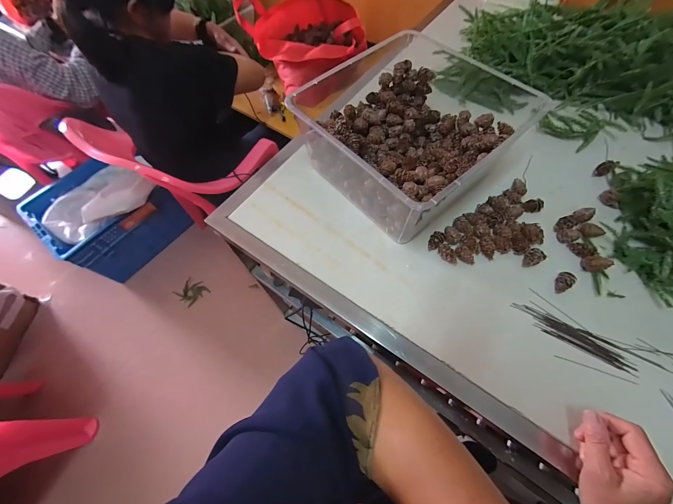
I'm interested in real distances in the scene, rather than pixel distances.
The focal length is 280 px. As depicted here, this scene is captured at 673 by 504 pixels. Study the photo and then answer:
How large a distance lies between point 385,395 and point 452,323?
10.17 inches

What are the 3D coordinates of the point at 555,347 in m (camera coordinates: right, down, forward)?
(0.306, 0.134, 0.395)

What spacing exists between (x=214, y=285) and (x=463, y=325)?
112.0 cm

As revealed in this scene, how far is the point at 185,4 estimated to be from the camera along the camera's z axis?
1077 millimetres

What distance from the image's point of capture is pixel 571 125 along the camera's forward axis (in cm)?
53.5

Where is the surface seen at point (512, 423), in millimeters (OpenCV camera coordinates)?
(219, 214, 353)

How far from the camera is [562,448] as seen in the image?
1.148 ft

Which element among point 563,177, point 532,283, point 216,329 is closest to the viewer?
point 532,283

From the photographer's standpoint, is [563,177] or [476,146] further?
[563,177]

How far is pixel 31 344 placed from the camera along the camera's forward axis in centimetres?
124.0

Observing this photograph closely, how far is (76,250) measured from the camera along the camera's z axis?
1056 mm

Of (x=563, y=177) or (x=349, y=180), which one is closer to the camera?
(x=349, y=180)

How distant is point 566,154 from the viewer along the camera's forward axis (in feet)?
1.811

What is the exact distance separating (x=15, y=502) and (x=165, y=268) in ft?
2.759

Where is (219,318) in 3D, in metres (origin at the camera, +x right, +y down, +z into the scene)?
(-0.504, 0.287, 1.219)

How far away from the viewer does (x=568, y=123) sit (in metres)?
0.536

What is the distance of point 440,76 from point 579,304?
54.6cm

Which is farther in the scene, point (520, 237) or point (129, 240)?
point (129, 240)

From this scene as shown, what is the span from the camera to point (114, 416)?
1.074 meters

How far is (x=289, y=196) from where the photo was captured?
0.544 meters

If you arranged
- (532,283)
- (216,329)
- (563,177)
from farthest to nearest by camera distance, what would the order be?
(216,329), (563,177), (532,283)

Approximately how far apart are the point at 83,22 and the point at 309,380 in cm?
84.0

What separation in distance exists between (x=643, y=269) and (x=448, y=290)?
11.26 inches
